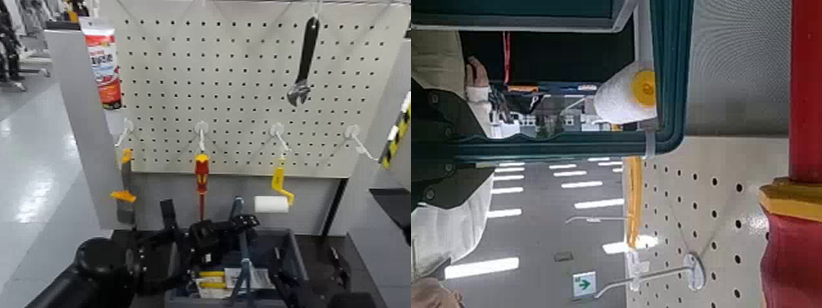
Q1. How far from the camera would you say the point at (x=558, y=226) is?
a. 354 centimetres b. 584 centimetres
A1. a

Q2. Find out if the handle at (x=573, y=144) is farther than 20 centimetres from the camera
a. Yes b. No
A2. b

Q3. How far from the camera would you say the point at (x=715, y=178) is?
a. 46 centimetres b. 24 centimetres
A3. b

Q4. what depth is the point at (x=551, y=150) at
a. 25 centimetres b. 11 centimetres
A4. b

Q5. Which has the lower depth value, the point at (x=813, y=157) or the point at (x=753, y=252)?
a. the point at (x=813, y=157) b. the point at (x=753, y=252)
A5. a

